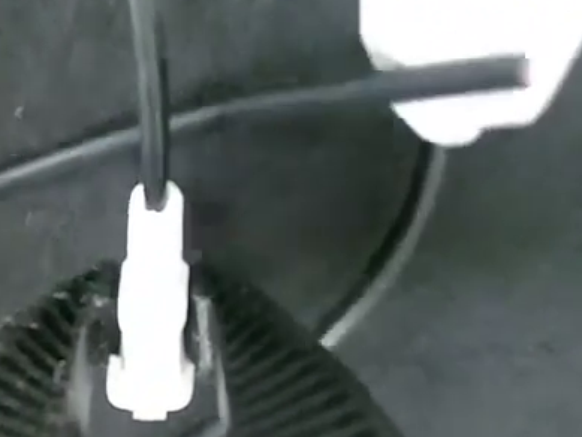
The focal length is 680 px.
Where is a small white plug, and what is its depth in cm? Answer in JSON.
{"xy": [150, 377], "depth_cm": 12.5}
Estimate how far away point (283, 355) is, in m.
0.104
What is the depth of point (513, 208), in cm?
12.9
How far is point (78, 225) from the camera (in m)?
0.134
